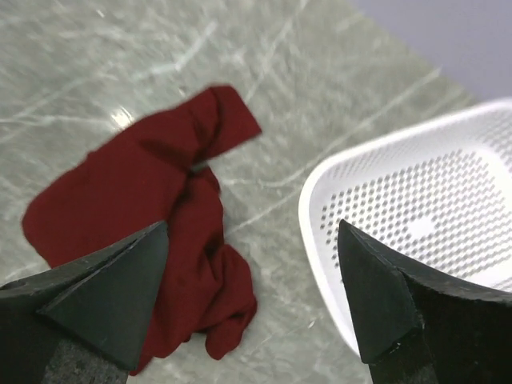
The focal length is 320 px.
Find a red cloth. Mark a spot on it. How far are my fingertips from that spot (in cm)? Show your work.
Where the fingertips would meet: pixel (251, 229), depth ≈ 14.9 cm
Red cloth: pixel (134, 183), depth ≈ 32.3 cm
Forward = object depth − fingertip depth = 32.3 − 14.9 = 17.4 cm
Right of the fingertips ≈ -12.7 cm
Down from the fingertips ≈ -2.6 cm
Distance = √(forward² + right² + down²) = √(17.4² + (-12.7)² + (-2.6)²) = 21.7 cm
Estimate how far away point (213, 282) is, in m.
0.331
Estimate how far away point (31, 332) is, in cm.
6.3
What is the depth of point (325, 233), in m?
0.426
